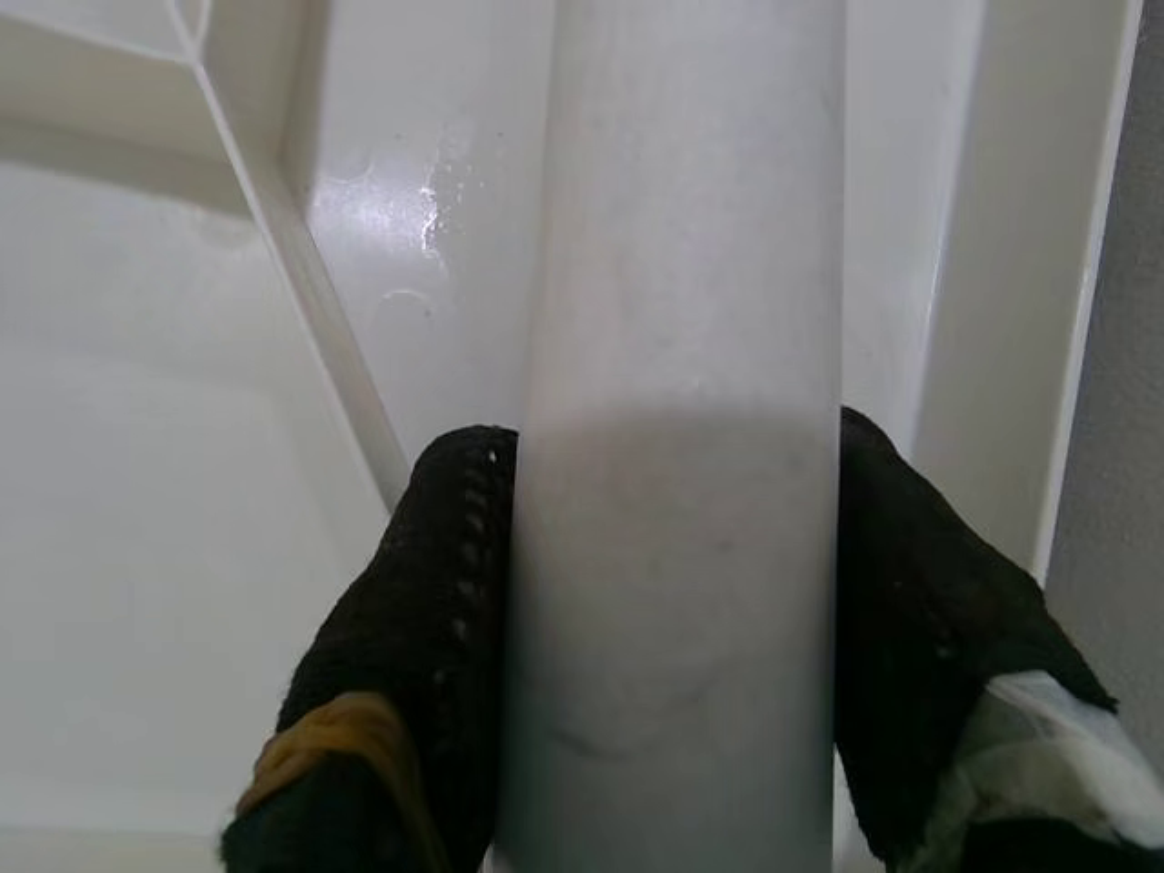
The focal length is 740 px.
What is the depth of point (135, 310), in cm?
13.1
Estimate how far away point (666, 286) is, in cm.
6.9
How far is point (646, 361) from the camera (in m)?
0.07
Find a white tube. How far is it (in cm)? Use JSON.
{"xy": [668, 744], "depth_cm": 6.3}
